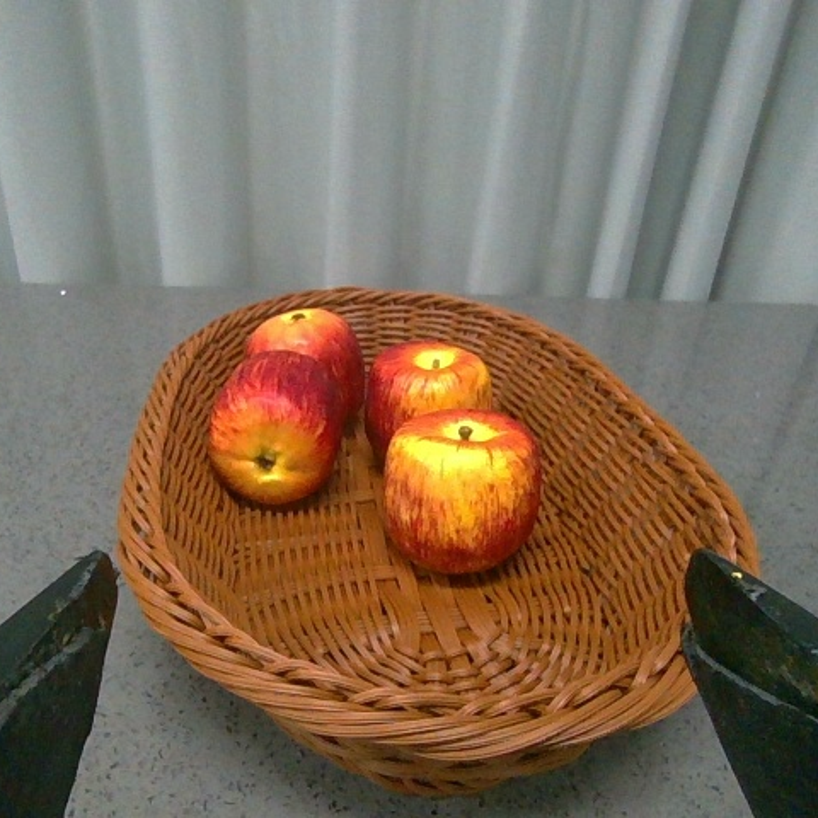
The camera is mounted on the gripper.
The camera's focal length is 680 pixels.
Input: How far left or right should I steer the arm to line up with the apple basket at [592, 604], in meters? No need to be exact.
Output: Right by 0.10 meters.
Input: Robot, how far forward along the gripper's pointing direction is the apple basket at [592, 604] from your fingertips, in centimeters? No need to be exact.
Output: 13 centimeters.
